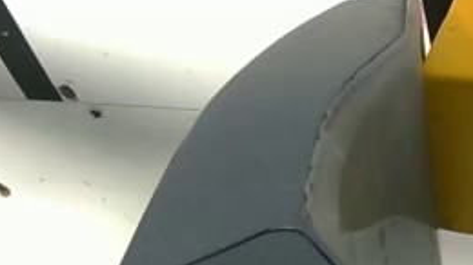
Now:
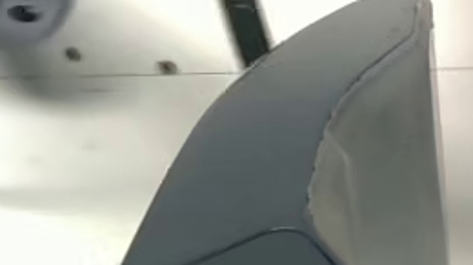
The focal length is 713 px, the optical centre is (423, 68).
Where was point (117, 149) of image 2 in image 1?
out of view
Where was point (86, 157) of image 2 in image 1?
out of view
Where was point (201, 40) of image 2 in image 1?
out of view
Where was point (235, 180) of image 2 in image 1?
on the gripper
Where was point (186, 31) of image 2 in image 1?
out of view
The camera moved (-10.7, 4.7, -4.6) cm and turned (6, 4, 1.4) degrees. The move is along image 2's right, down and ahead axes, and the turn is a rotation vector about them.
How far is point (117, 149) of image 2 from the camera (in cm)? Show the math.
Same point in image 1: out of view, so can't triangulate
Depth ≈ 38.0 cm
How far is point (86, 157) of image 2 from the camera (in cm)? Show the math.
Same point in image 1: out of view, so can't triangulate
Depth ≈ 38.9 cm
